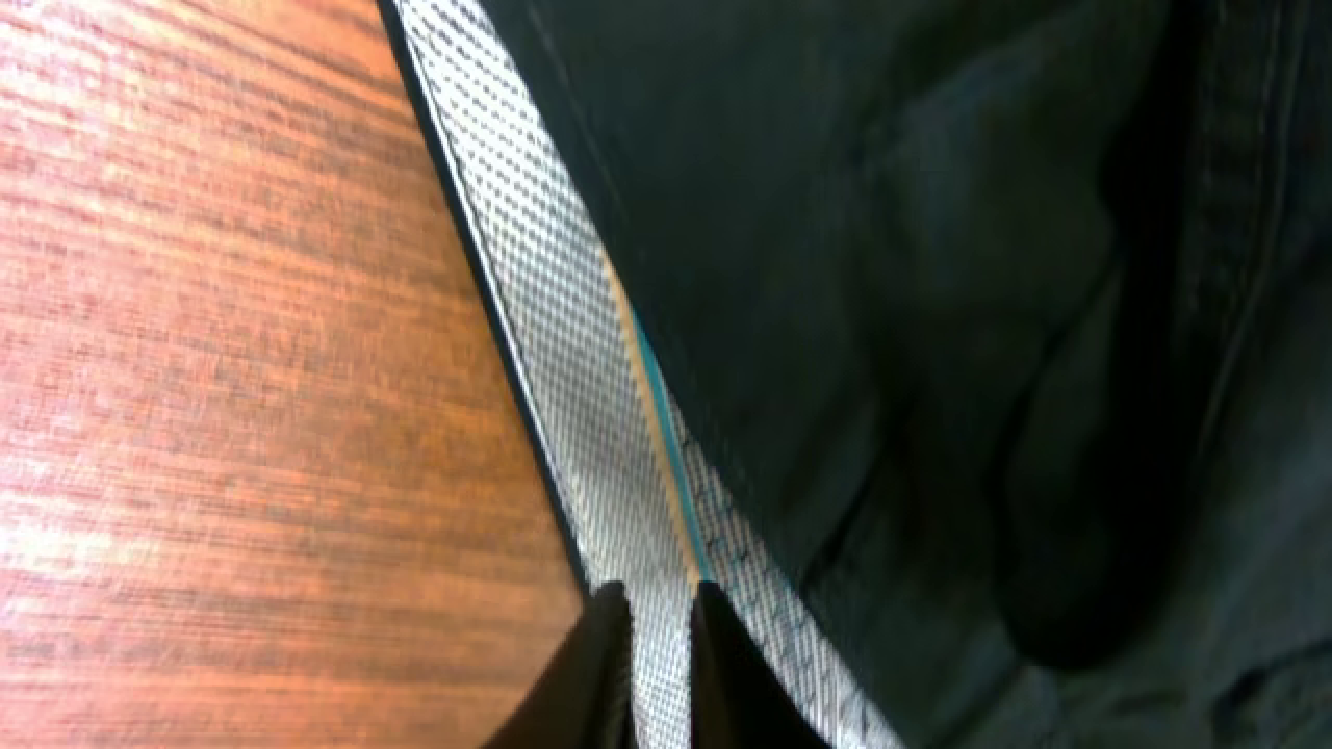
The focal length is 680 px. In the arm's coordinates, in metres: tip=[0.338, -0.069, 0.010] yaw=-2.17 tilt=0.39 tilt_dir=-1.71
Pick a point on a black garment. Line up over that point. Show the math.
Black garment: at (960, 211)
Going straight down, the gripper lands at: (612, 529)
Error right in the picture: about 0.068 m
Error up in the picture: about 0.054 m
Picture right, in the arm's axes = (cos(yaw), sin(yaw)) = (cos(-2.17), sin(-2.17)) = (-0.564, -0.826)
Picture up, in the arm's axes = (-sin(yaw), cos(yaw)) = (0.826, -0.564)
Move = error right * picture right + error up * picture up = 0.068 * (-0.564, -0.826) + 0.054 * (0.826, -0.564) = (0.006, -0.087) m
Goal = tip + move = (0.338, -0.069) + (0.006, -0.087) = (0.344, -0.156) m
Length of the move = sqrt(0.006^2 + (-0.087)^2) = 0.087 m
Lined up already (within 0.02 m)? 0.087 >= 0.02, so no
